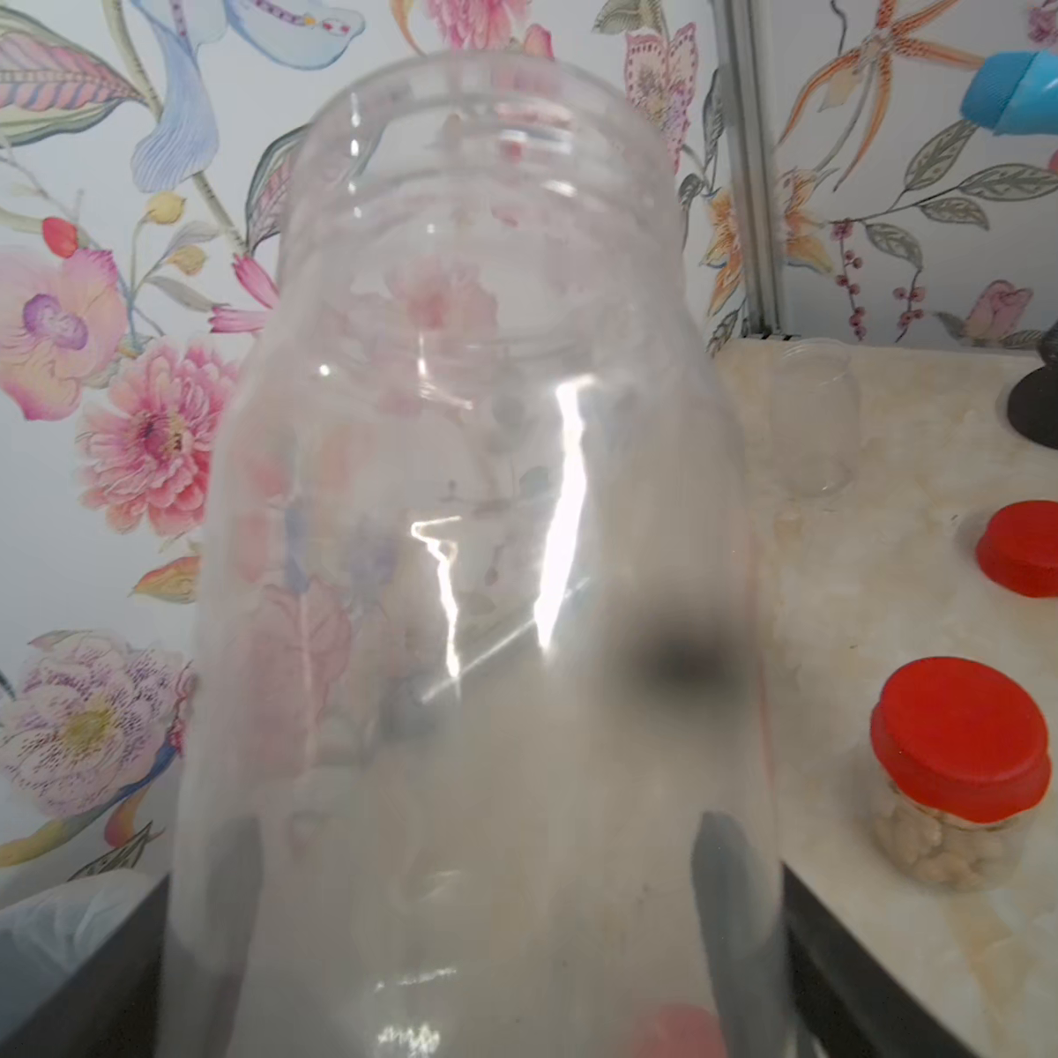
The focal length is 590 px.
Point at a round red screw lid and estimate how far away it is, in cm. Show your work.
Position in the image: (1040, 553)
Endpoints: (1041, 500), (1041, 596)
Apparent span = 596 - 500 = 96 px
Real span ~ 7.1 cm
Distance from the camera = focal length * real span / apparent span = 590 * 7.1 / 96 = 43.6 cm
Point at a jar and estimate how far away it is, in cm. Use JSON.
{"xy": [958, 784], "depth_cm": 27.7}
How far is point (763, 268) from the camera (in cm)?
79.0
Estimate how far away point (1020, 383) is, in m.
0.557
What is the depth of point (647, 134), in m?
0.587
